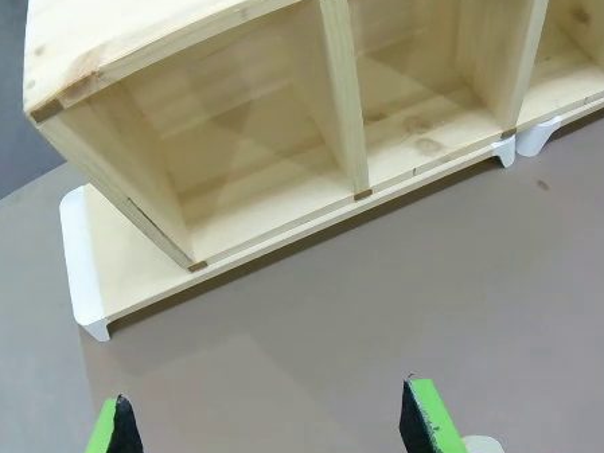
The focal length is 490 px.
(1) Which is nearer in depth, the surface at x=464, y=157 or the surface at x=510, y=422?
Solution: The surface at x=510, y=422.
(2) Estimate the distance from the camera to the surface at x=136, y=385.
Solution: Roughly 52.0 cm.
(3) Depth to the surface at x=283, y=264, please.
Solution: Roughly 55.4 cm.
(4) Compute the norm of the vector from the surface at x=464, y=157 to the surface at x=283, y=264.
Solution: Roughly 23.6 cm.
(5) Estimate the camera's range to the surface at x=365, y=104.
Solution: Roughly 54.5 cm.
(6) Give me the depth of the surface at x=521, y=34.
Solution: Roughly 38.5 cm.
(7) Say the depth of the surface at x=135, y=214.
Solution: Roughly 39.4 cm.
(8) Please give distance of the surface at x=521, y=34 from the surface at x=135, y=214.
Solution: Roughly 37.4 cm.
